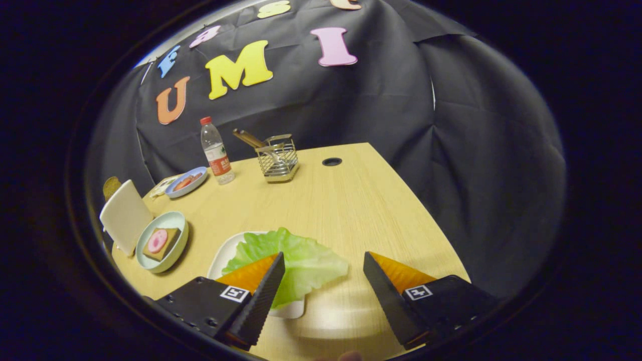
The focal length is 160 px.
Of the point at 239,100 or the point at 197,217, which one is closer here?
the point at 197,217

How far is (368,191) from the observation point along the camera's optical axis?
1.047ft

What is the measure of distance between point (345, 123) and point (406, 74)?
1.390 feet

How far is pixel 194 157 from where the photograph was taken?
686mm

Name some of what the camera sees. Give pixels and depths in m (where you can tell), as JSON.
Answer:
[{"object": "wire holder", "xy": [277, 159]}, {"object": "white toaster", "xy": [125, 215]}, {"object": "water bottle", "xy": [216, 152]}, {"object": "brown bread slice", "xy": [111, 187]}, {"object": "wooden table", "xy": [341, 200], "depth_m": 0.306}, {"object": "pale green plate", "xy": [176, 223]}]

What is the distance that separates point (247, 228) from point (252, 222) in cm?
1.7

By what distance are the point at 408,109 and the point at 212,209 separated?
861mm

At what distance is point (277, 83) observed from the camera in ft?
1.827

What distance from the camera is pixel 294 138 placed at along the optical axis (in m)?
0.701

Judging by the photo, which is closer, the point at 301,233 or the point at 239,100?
the point at 301,233

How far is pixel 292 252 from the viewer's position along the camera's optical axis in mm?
165

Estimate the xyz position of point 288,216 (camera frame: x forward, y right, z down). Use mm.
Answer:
(282, -67, 68)

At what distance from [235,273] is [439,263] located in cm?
22.7

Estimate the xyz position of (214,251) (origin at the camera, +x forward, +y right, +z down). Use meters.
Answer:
(0.205, -0.194, 0.135)

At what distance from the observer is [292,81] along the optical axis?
1.819 feet

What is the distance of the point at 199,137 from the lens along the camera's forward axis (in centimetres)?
63.8

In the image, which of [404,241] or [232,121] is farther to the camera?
[232,121]

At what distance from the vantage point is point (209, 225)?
26.7cm
